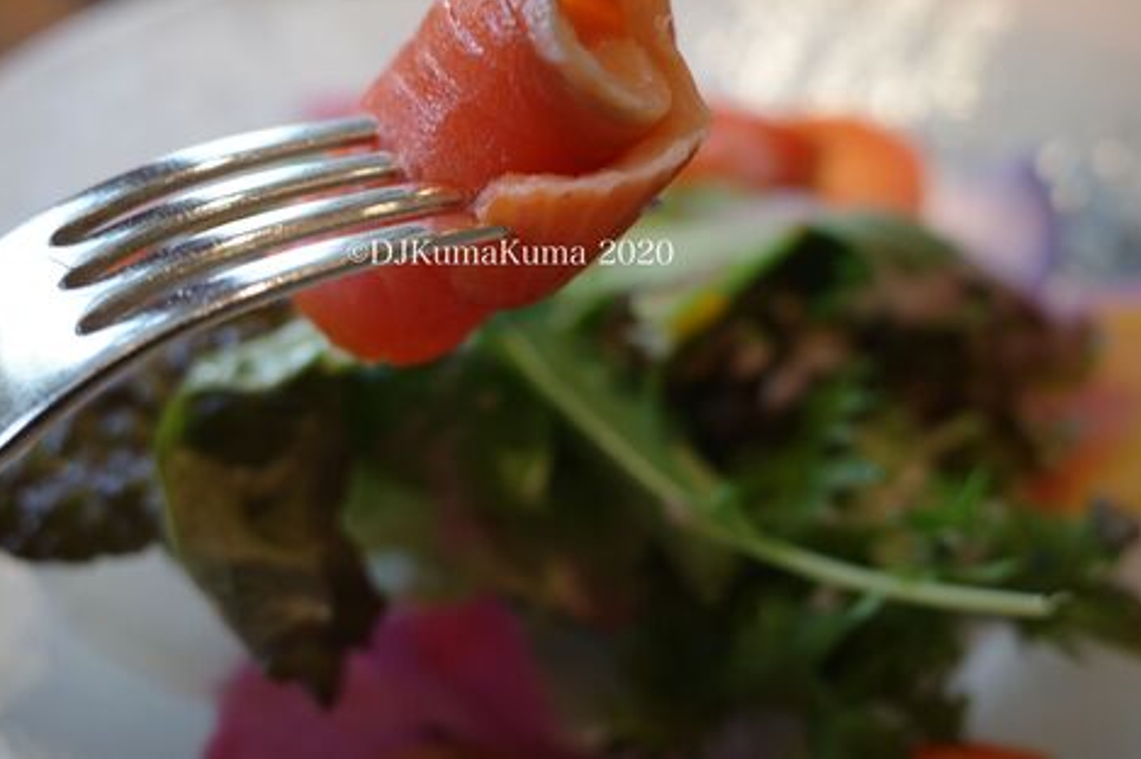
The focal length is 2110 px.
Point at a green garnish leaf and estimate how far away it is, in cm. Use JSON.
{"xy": [268, 504], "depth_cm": 26.0}
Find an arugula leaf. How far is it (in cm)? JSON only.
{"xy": [694, 480], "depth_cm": 28.3}
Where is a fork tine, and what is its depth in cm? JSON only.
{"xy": [280, 276], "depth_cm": 22.4}
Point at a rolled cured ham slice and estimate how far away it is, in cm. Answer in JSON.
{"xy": [526, 130], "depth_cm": 22.5}
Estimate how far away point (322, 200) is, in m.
0.23
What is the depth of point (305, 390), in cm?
26.1
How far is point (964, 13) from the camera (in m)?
0.38
